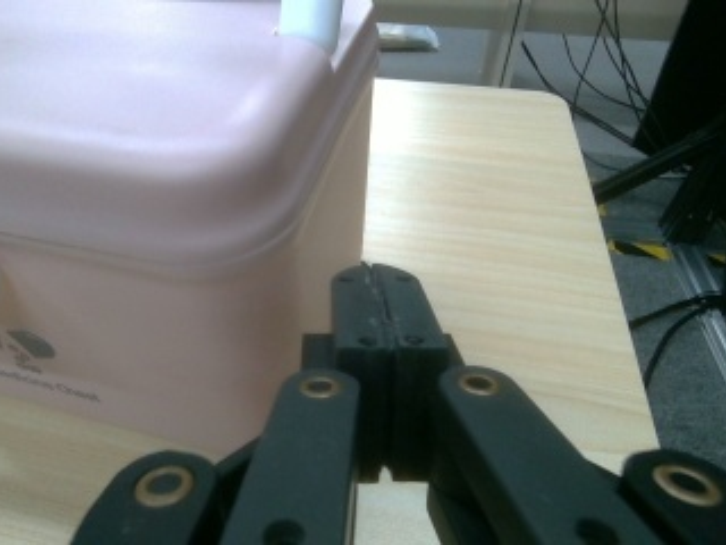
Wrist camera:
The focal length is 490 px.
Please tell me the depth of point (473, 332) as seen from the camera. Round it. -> around 27 centimeters
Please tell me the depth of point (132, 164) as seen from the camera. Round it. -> around 11 centimeters
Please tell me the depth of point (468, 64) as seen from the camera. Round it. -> around 199 centimeters
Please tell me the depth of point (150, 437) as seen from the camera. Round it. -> around 22 centimeters
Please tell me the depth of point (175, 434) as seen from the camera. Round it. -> around 21 centimeters
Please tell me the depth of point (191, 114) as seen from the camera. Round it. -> around 12 centimeters
